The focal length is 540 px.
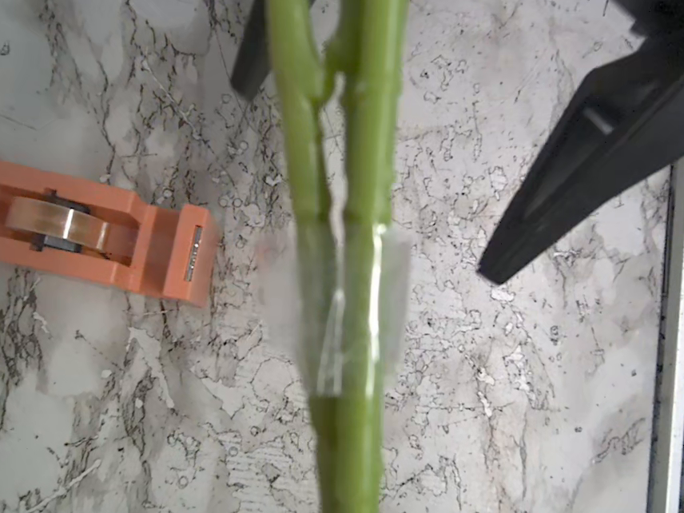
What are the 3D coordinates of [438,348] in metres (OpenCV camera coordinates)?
(0.058, 0.052, 0.319)

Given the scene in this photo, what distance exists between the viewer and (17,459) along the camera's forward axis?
0.279 metres

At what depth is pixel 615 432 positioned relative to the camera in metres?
0.326

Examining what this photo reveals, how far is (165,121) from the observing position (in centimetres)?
31.4

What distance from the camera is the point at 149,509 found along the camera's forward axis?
0.285 meters

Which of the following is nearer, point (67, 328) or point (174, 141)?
point (67, 328)

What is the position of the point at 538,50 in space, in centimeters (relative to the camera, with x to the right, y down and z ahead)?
(12.8, -12.5, 35.5)

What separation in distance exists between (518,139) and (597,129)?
0.213 meters

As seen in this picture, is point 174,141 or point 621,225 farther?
point 621,225

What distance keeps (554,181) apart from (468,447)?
0.697 feet

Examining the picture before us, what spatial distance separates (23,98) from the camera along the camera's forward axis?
0.305 metres

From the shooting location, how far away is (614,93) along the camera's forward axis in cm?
13.8

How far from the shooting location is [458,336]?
12.66 inches

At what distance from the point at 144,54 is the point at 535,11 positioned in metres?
0.250

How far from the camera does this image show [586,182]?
123mm

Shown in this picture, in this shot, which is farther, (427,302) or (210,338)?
(427,302)

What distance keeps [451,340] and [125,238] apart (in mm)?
189
